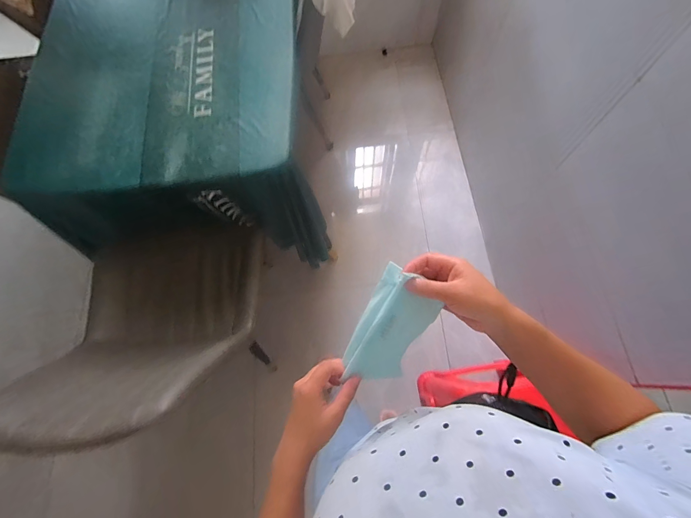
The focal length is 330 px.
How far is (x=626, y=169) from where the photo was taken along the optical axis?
2.338 ft

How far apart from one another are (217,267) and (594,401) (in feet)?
3.215

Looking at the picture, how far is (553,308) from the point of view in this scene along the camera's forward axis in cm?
101.3

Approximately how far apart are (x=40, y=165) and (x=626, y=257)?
1476mm

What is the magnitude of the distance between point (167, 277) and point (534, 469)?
107.5 cm

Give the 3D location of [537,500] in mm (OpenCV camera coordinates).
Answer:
(129, 162, 221)

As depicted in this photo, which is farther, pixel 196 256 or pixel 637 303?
pixel 196 256

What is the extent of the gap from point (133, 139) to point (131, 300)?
1.596ft

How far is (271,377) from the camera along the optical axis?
4.692ft

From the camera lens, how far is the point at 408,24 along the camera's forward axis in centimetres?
178.9

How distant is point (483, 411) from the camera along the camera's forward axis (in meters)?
0.301

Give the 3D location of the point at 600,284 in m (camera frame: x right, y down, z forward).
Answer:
(0.643, 0.065, 0.830)

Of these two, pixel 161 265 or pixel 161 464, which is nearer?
pixel 161 265

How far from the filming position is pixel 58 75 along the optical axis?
99.4 centimetres

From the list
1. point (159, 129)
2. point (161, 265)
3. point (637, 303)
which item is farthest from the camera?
point (161, 265)

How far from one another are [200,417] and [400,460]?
1316 millimetres

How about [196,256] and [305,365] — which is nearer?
[196,256]

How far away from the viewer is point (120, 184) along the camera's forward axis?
0.807 metres

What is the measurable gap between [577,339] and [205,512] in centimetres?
145.6

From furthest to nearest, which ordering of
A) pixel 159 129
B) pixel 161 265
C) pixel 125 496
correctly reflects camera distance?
pixel 125 496 > pixel 161 265 > pixel 159 129

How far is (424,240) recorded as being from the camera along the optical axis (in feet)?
5.003

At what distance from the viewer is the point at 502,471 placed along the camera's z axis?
0.246 metres

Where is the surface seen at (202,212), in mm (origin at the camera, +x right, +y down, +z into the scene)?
(-441, -142, 1010)
